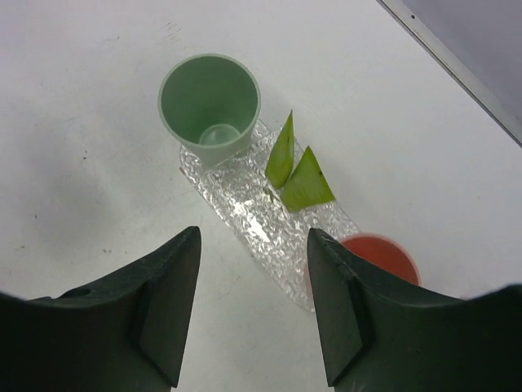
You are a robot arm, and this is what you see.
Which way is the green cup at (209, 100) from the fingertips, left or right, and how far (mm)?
51 mm left
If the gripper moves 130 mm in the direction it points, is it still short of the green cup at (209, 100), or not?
Yes
